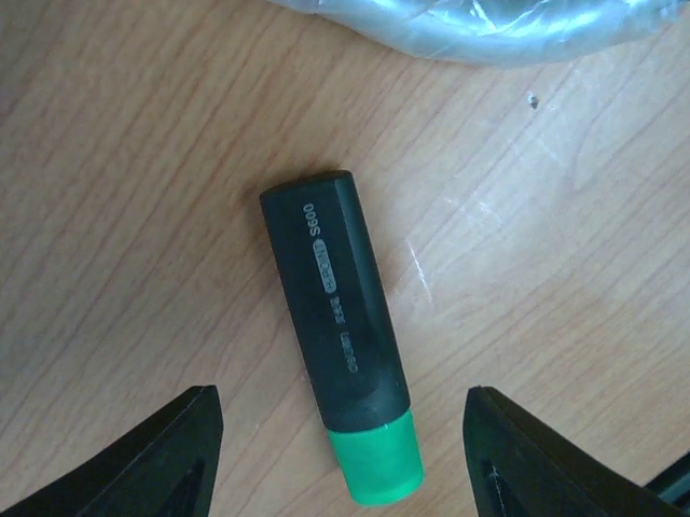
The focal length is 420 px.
1. How far apart, point to point, are the green cap at (377, 463) and the spot at pixel (235, 35)?
0.121 m
2. Looking at this photo, what's the depth of the green cap at (377, 463)?
0.125 m
3. What's the camera depth reading for the spot at pixel (203, 131)?
0.103 m
4. How far is the spot at pixel (419, 23) from the spot at pixel (631, 66)?
0.062 m
5. what's the real distance the spot at pixel (203, 131) to the spot at pixel (449, 334)
0.092 m
6. Depth of the spot at pixel (631, 66) from the viewer?
0.108 m
7. Any idea how far the spot at pixel (658, 63) is from the spot at pixel (138, 205)?
0.139 m
